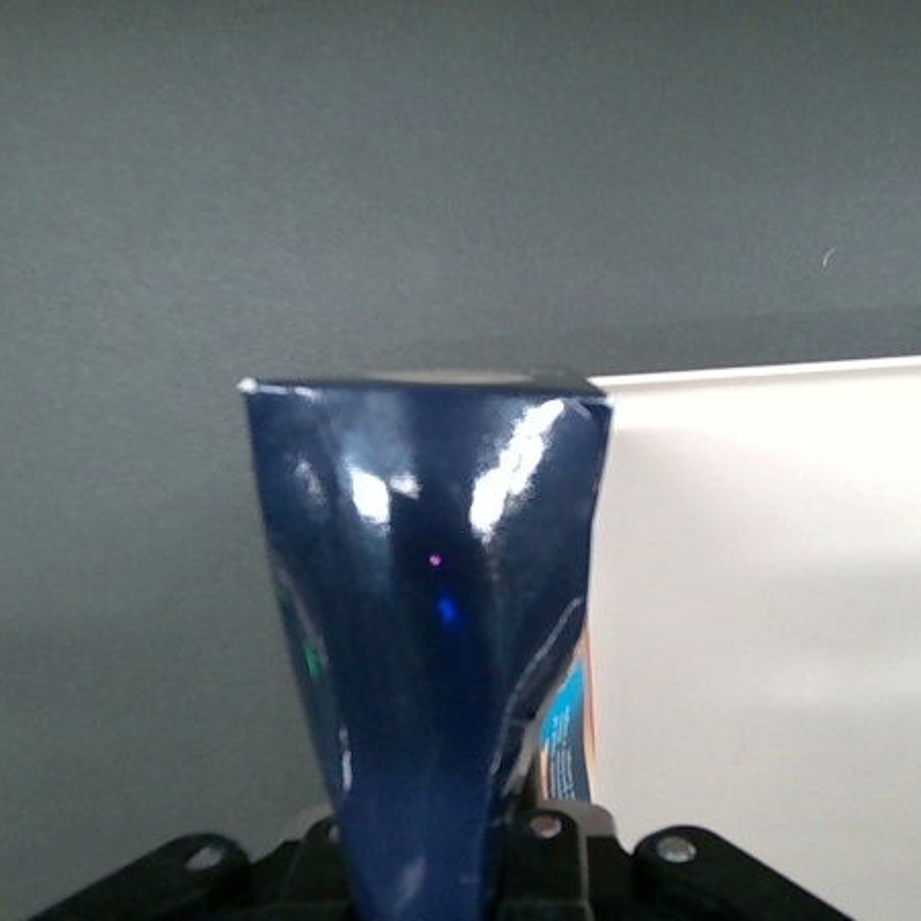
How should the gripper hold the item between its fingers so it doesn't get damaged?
Gently, without squeezing hard.

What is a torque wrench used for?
It tightens a bolt or nut to a specific amount of turning force.

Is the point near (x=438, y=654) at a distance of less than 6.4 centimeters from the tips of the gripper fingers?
nope

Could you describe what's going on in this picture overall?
A black gripper at the bottom edge holds a glossy dark blue package that looks creased along its sides. Behind it is a plain dark grey surface, with a large pale panel or container on the right. A strip of blue and orange printed packaging peeks out beside the blue package.

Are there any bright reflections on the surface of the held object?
Yes, several.

